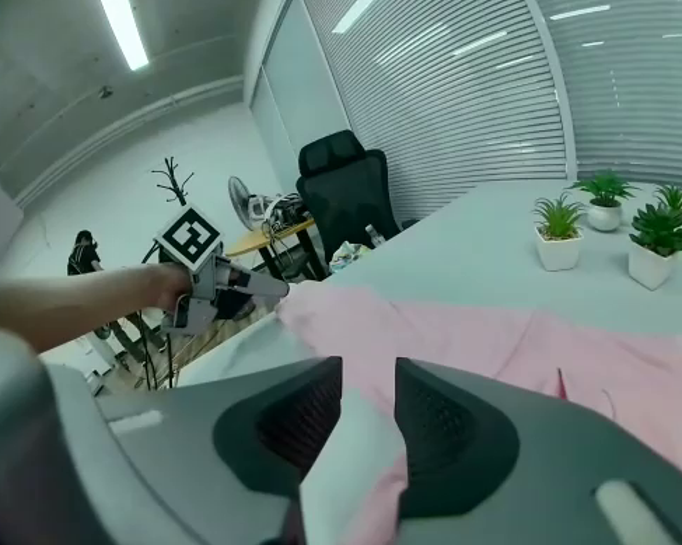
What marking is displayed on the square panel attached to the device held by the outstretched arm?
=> The panel bears a black-and-white square-patterned marker.
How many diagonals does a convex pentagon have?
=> A convex pentagon has five diagonals.
What is the true 3D distance from the desk at (483, 244) to the spot at pixel (378, 182), in cm?
=> 84.5 cm
In terms of distance from the camera, does the spot at pixel (378, 182) exceed the desk at (483, 244)? Answer yes or no.
=> yes
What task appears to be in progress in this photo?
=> Handling a pink cloth with grippers
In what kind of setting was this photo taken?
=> The photo was taken in an indoor room that resembles an office.
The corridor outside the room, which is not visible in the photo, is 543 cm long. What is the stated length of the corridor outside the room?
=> 543 cm
